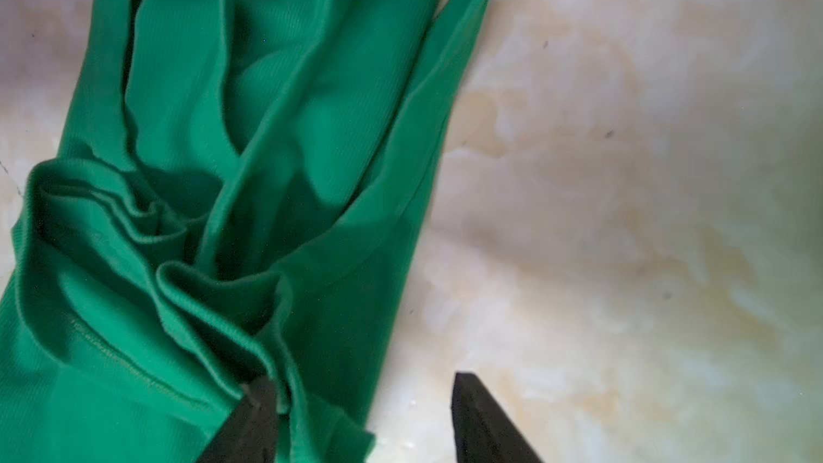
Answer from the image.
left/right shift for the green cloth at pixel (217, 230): left 2.2 in
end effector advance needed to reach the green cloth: 2.6 in
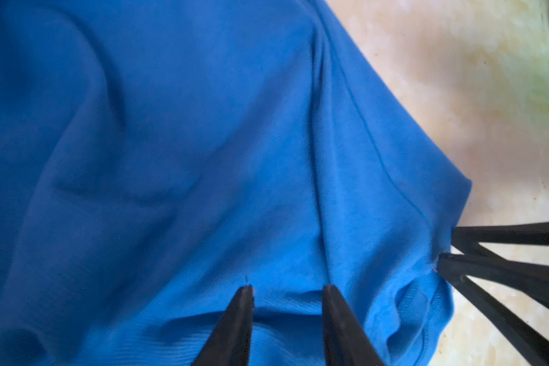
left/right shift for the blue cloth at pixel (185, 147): left 2.2 in
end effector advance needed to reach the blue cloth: 2.7 in
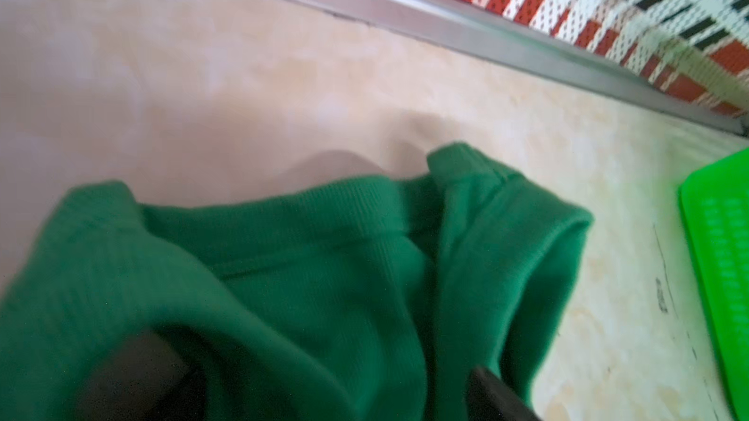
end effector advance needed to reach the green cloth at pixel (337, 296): 1.0 in
